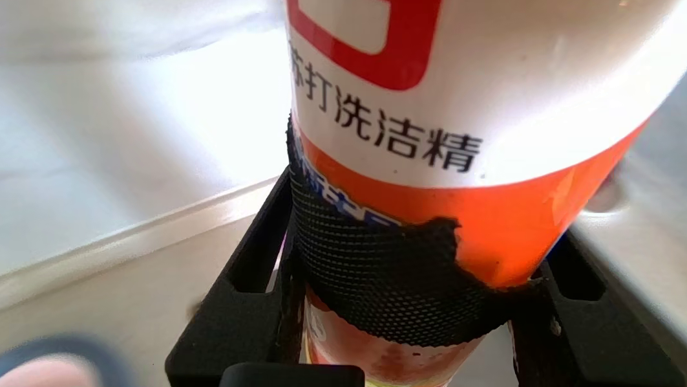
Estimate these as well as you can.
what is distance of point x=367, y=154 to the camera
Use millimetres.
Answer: Roughly 62 millimetres.
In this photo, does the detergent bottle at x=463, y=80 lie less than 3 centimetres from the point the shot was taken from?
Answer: no
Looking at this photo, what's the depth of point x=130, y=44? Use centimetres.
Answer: Somewhere near 37.7 centimetres.
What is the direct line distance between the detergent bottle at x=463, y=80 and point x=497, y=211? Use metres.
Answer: Around 0.024 metres, point to point.
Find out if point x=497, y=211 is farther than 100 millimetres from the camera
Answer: no
